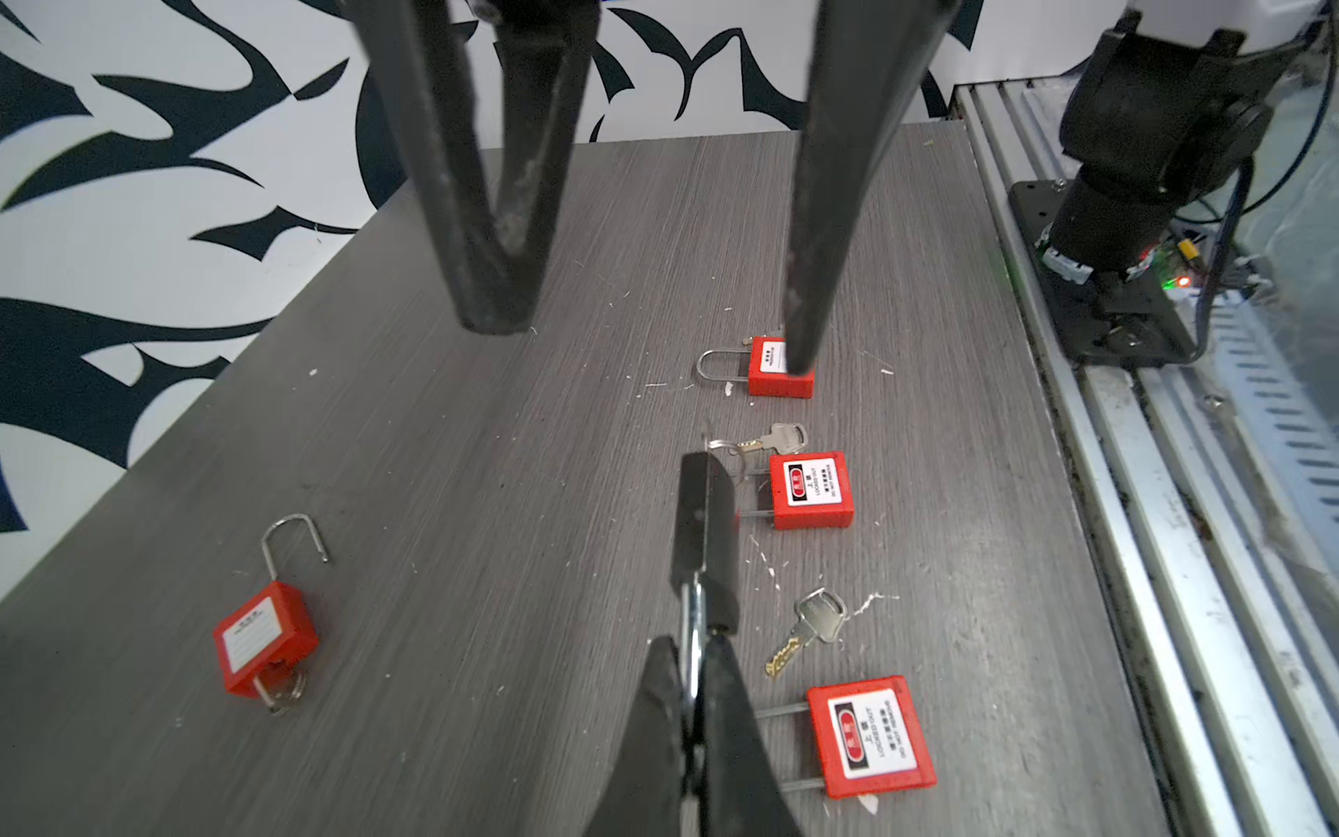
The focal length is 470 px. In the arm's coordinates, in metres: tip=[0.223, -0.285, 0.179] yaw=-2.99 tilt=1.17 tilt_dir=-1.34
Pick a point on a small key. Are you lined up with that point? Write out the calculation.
Small key: pixel (820, 612)
Going straight down, the gripper lands at: (748, 755)
Gap right in the image ≈ 0.044 m
Gap up in the image ≈ 0.059 m
Image right, in the arm's axes = (cos(yaw), sin(yaw)) = (cos(-2.99), sin(-2.99)) = (-0.989, -0.151)
Image up, in the arm's axes = (-sin(yaw), cos(yaw)) = (0.151, -0.989)
Move = gap right × image right + gap up × image up = 0.044 × (-0.989, -0.151) + 0.059 × (0.151, -0.989) = (-0.035, -0.065) m
Target = tip + move = (0.223, -0.285) + (-0.035, -0.065) = (0.188, -0.350) m
Length of the move = √((-0.035)² + (-0.065)²) = 0.074 m
Lined up (within 0.02 m)? 0.074 ≥ 0.02, so no
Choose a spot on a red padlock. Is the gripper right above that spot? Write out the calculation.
Red padlock: pixel (267, 635)
Going straight down, the gripper lands at: (748, 755)
Gap right in the image ≈ -0.271 m
Gap up in the image ≈ 0.057 m
Image right, in the arm's axes = (cos(yaw), sin(yaw)) = (cos(-2.99), sin(-2.99)) = (-0.989, -0.151)
Image up, in the arm's axes = (-sin(yaw), cos(yaw)) = (0.151, -0.989)
Move = gap right × image right + gap up × image up = -0.271 × (-0.989, -0.151) + 0.057 × (0.151, -0.989) = (0.277, -0.015) m
Target = tip + move = (0.223, -0.285) + (0.277, -0.015) = (0.500, -0.300) m
Length of the move = √(0.277² + (-0.015)²) = 0.277 m
Lined up (within 0.02 m)? 0.277 ≥ 0.02, so no
